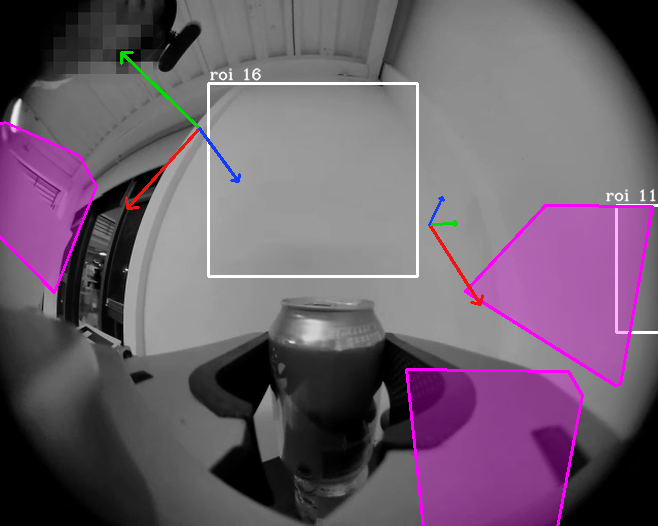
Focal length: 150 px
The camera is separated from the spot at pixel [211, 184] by 40 cm.
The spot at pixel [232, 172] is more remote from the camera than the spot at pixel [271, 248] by 6 cm.
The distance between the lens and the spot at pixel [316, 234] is 38 cm.
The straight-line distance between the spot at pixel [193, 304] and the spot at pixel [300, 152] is 55 cm.
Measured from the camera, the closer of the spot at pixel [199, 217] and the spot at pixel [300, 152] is the spot at pixel [199, 217].
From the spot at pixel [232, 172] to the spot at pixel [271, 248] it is 32 cm.
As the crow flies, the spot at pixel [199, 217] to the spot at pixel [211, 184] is 12 cm.
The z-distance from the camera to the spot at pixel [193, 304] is 32 cm.
